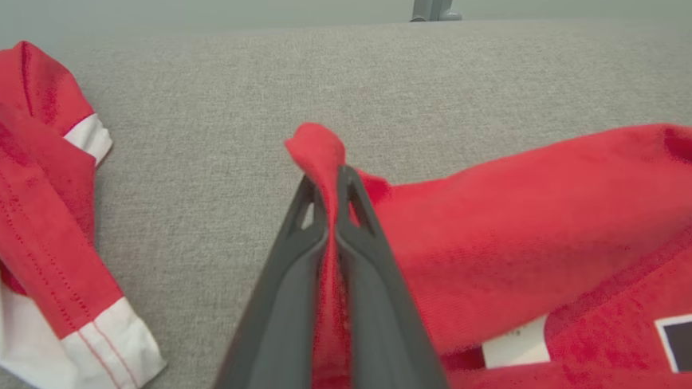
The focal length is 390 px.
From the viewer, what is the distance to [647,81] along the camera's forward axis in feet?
0.847

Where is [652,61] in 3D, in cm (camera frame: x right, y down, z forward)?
(21.6, -9.3, 27.5)

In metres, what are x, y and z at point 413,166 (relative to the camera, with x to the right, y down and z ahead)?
(0.035, -0.015, 0.203)

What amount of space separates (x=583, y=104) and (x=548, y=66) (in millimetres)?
45

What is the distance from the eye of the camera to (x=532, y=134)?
22.0cm

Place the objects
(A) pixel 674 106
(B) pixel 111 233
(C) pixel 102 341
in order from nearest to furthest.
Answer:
(C) pixel 102 341 → (B) pixel 111 233 → (A) pixel 674 106

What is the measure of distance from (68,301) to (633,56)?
36.1 centimetres

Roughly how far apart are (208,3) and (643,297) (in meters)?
0.623

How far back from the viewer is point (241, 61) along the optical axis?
0.882ft

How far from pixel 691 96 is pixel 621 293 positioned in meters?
0.177

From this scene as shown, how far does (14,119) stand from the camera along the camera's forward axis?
167mm

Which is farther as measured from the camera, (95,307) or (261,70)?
(261,70)

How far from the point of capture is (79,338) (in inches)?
4.73

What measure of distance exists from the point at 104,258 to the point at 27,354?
4.3 centimetres

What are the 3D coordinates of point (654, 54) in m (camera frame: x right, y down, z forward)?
(0.224, -0.101, 0.283)

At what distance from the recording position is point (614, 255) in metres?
0.154

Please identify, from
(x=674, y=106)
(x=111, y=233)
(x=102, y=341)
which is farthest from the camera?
(x=674, y=106)

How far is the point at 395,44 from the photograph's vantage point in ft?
0.950

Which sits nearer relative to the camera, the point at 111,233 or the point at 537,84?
the point at 111,233

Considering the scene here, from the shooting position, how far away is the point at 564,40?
0.963ft

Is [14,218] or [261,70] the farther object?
[261,70]

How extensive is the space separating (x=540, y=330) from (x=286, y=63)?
0.712 ft

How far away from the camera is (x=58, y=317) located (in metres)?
0.122
